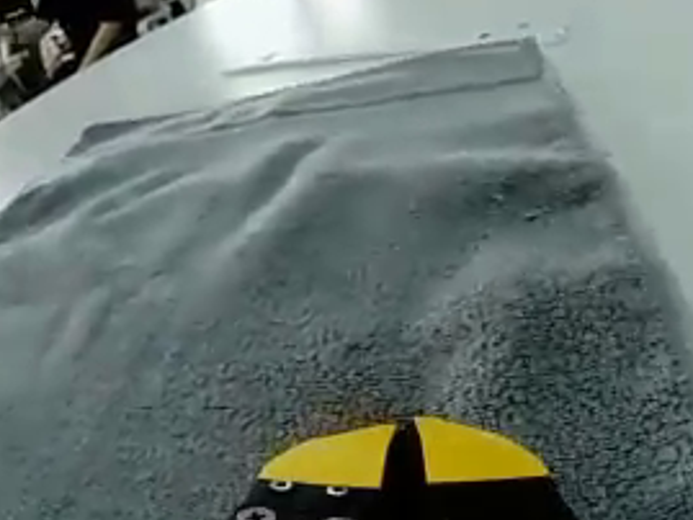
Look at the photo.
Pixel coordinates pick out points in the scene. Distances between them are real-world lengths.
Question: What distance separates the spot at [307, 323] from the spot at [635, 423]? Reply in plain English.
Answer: Straight-line distance, the spot at [307, 323] to the spot at [635, 423]: 0.098 metres.

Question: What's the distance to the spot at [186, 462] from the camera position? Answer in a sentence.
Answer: The camera sees the spot at [186, 462] at a depth of 0.133 metres.

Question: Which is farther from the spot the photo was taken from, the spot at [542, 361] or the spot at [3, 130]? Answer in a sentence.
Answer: Between the spot at [542, 361] and the spot at [3, 130], the more distant from the lens is the spot at [3, 130].

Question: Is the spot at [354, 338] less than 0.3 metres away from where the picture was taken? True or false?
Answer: true

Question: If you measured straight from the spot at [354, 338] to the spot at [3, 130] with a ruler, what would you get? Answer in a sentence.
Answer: The Euclidean distance from the spot at [354, 338] to the spot at [3, 130] measures 0.654 metres.

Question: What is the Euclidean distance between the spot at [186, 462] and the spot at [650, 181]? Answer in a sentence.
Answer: Going straight from the spot at [186, 462] to the spot at [650, 181] covers 0.179 metres.

